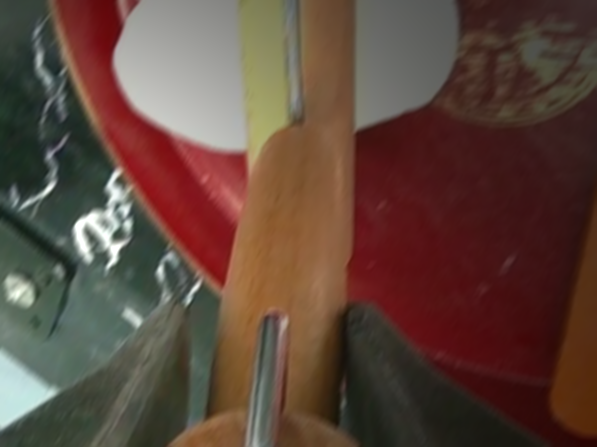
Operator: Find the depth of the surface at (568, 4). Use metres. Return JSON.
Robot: {"answer_m": 0.230}
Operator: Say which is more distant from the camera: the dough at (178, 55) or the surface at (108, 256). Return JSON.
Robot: {"answer": "surface at (108, 256)"}
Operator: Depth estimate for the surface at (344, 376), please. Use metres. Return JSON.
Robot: {"answer_m": 0.141}
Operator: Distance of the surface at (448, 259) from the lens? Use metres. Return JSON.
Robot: {"answer_m": 0.297}
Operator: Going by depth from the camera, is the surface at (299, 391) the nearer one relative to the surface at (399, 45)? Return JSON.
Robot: {"answer": true}
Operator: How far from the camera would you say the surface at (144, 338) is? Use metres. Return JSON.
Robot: {"answer_m": 0.122}
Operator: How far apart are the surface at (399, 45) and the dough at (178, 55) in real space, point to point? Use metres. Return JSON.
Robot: {"answer_m": 0.083}
